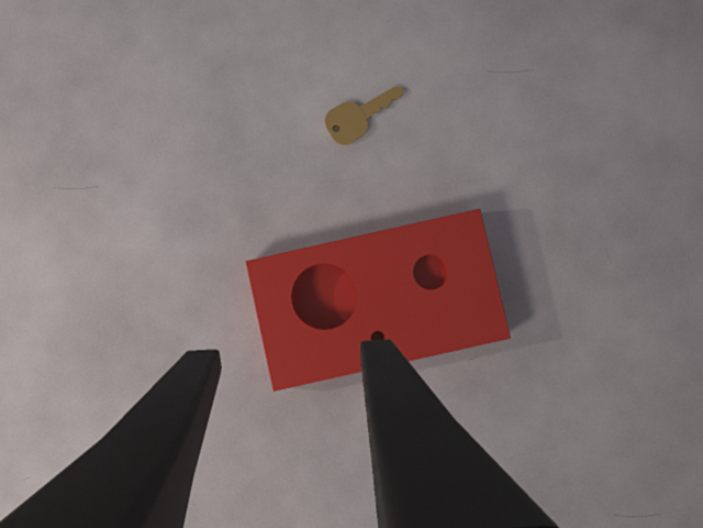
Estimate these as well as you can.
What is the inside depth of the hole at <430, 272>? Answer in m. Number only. 0.009
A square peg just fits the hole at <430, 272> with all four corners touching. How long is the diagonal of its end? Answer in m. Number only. 0.018
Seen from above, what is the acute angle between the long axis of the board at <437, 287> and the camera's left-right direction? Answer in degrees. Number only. 13
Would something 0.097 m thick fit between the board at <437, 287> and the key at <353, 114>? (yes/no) No
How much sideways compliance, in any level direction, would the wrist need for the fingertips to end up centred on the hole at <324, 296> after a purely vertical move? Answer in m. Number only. 0.012
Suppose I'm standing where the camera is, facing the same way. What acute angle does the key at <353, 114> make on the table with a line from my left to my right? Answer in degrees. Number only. 30
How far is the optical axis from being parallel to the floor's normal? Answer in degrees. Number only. 3
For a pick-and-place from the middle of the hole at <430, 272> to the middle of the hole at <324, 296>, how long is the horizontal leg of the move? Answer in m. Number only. 0.055
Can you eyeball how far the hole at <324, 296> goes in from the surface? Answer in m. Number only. 0.014
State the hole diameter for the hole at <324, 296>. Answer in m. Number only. 0.033
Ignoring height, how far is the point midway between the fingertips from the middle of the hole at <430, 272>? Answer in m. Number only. 0.055
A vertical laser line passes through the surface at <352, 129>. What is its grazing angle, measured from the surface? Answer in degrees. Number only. 90
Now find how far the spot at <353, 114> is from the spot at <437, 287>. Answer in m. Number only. 0.102
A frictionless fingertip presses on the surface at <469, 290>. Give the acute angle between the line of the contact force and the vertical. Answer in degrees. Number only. 0
